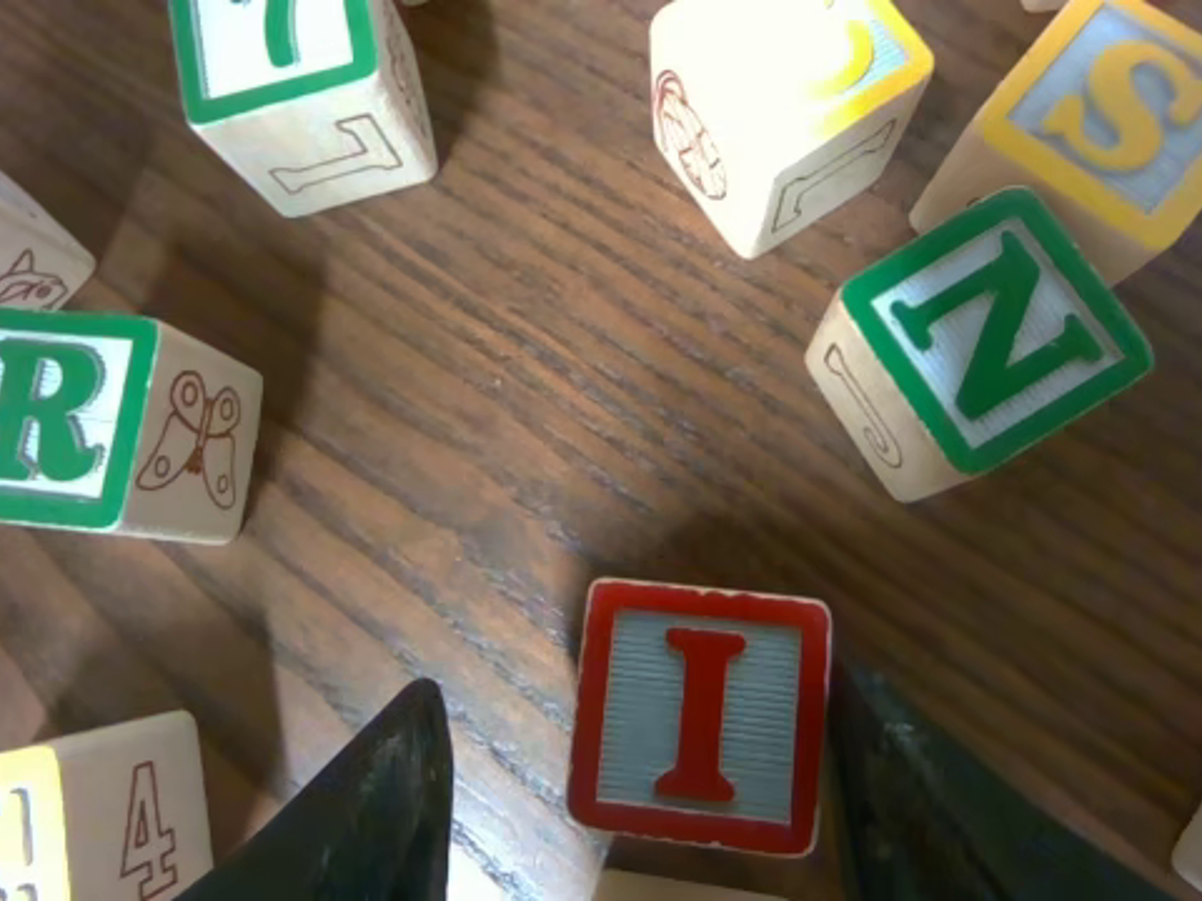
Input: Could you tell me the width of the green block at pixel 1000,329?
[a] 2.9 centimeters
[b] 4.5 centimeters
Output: a
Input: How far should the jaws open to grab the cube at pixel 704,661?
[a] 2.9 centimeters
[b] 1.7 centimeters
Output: a
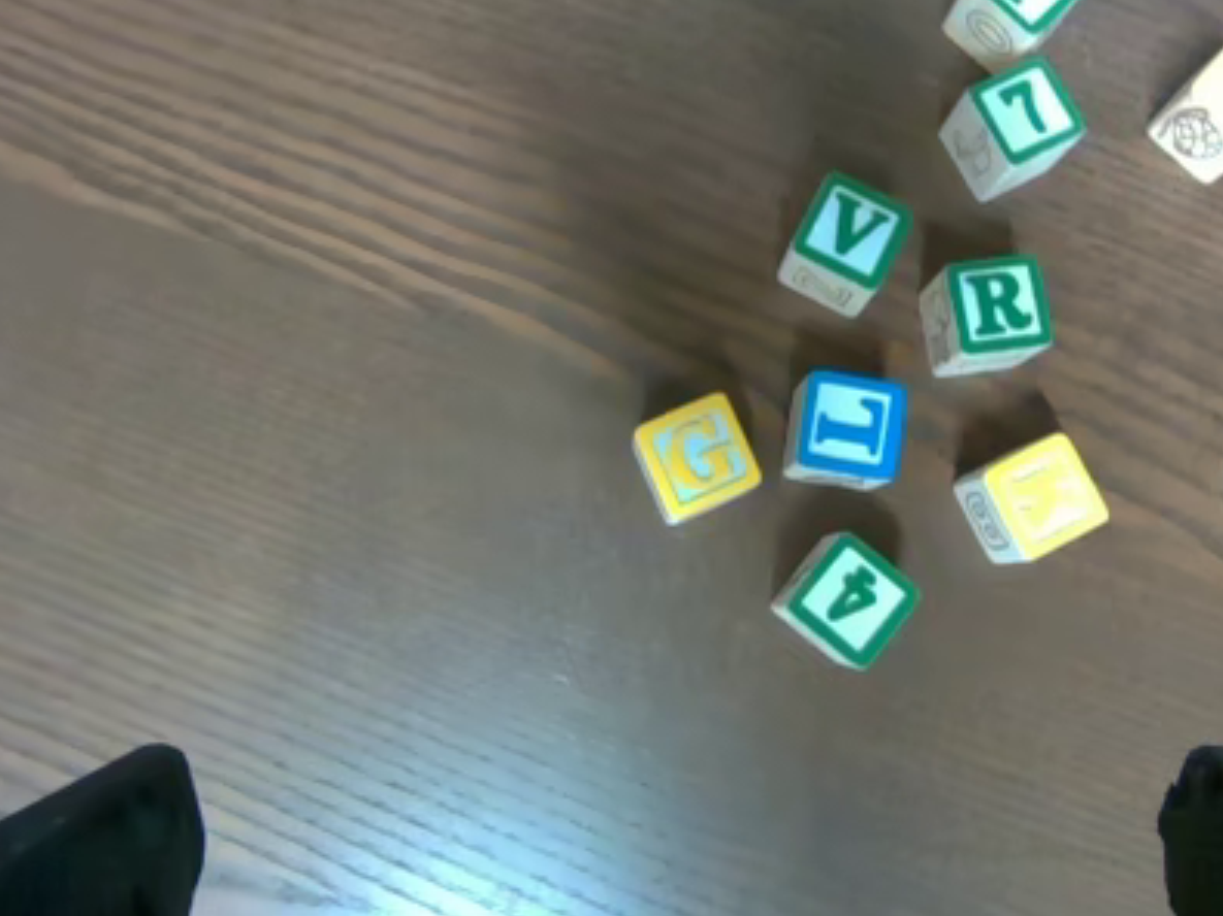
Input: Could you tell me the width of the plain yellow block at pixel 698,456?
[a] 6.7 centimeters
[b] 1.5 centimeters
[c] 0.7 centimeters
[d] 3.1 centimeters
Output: d
